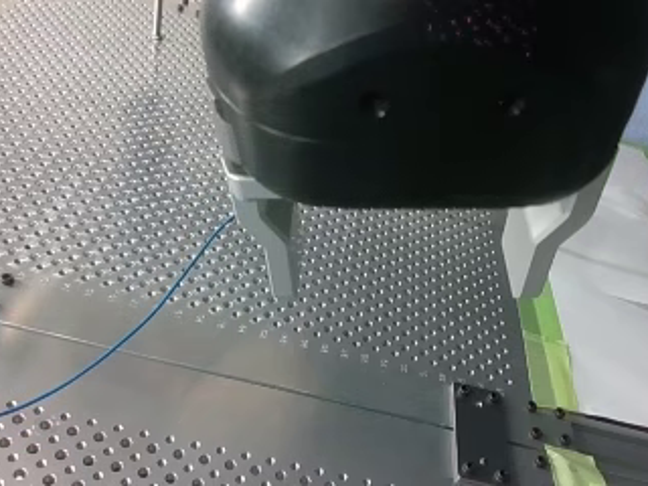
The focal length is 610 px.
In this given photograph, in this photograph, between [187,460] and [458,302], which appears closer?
[187,460]

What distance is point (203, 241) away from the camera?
0.655 meters

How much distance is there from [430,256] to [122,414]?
39.7 centimetres

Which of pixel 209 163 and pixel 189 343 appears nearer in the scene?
pixel 189 343

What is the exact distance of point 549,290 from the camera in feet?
2.418

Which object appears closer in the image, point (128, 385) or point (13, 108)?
point (128, 385)

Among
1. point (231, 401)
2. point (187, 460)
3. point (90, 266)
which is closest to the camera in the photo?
point (187, 460)

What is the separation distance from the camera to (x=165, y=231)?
65.3cm

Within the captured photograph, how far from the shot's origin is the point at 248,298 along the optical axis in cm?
59.1

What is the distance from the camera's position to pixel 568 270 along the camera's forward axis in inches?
30.71

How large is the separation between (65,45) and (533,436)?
0.769 meters

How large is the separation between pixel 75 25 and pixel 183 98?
211 millimetres

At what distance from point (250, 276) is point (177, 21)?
57.7 centimetres

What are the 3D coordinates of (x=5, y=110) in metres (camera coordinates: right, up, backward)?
(-0.360, 0.150, -0.724)

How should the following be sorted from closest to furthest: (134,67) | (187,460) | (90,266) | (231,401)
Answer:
(187,460) → (231,401) → (90,266) → (134,67)

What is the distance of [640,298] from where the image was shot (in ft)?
2.525

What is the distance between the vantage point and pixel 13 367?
0.479 meters

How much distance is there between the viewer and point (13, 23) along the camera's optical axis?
87.2 cm

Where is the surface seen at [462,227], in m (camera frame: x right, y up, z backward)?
(0.180, 0.020, -0.789)

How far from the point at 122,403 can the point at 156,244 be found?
19.7 cm

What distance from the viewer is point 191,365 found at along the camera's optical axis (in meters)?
0.515

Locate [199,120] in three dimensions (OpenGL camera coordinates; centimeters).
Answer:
(-16.2, 16.0, -82.2)

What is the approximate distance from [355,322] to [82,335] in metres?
0.248
